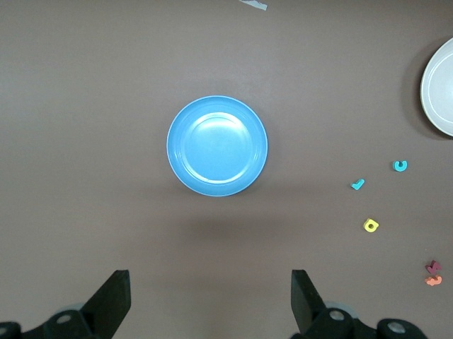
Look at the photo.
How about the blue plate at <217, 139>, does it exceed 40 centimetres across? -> no
